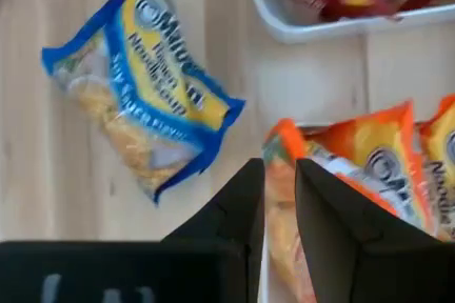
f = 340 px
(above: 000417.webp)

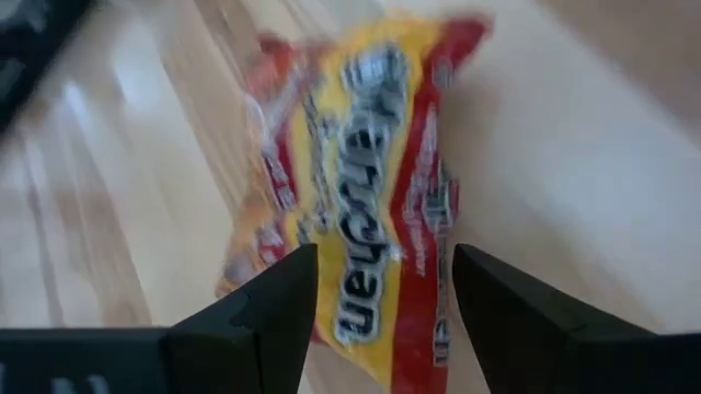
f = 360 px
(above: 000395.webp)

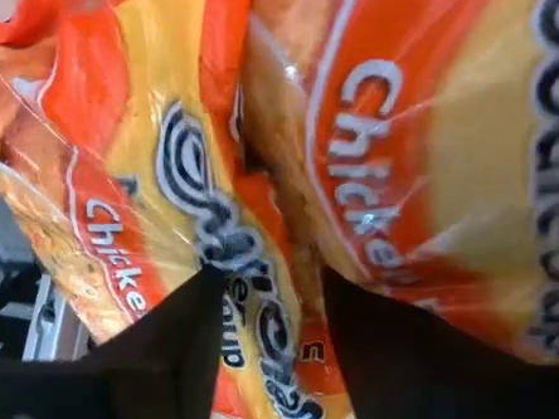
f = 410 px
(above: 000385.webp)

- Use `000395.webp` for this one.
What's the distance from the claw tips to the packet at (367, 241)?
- 10 mm.
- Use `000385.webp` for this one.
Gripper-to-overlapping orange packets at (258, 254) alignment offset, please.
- 6 mm left; 17 mm up.
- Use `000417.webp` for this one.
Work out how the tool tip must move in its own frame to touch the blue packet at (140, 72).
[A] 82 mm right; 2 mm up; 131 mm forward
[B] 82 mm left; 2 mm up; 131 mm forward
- [B]
